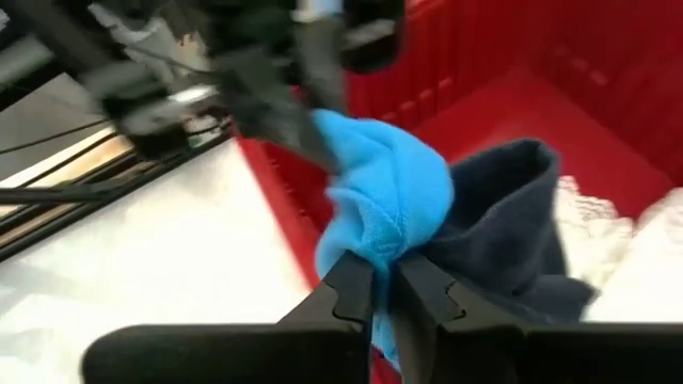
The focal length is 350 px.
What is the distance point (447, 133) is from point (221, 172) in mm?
373

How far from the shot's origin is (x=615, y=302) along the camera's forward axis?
356mm

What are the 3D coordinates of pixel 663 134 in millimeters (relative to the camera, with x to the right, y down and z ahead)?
(368, -68, 394)

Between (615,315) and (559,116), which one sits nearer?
(615,315)

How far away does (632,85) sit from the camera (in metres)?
0.397

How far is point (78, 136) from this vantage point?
0.688 metres

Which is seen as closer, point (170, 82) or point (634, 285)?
point (170, 82)

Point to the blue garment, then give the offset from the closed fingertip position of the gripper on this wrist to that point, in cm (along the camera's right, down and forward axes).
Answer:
(384, 197), offset (0.1, -1.7, -1.3)

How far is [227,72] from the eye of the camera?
18.0 cm

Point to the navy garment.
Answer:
(502, 225)

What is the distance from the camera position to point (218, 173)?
587 mm

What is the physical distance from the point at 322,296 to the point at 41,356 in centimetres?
62.4

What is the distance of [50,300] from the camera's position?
518 mm

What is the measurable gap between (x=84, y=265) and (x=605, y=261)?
0.720 meters

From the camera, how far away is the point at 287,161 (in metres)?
0.390

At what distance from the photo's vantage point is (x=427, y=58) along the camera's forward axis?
0.423m

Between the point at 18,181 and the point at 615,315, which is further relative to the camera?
the point at 18,181

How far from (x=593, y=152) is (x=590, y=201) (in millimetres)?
71

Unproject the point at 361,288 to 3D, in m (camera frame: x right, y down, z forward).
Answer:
(0.004, 0.019, 0.070)
